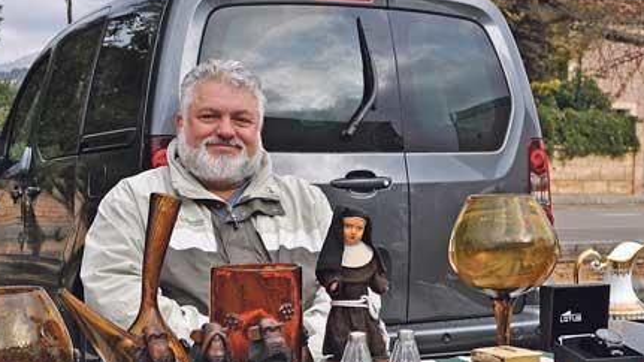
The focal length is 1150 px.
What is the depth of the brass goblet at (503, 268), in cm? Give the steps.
Endpoints: (503, 193), (503, 345)
True size ≈ 30.5 cm
Apparent size = 345 - 193 = 152 px
Depth = focal length · true size / apparent size = 1150 · 30.5 / 152 = 230.8 cm
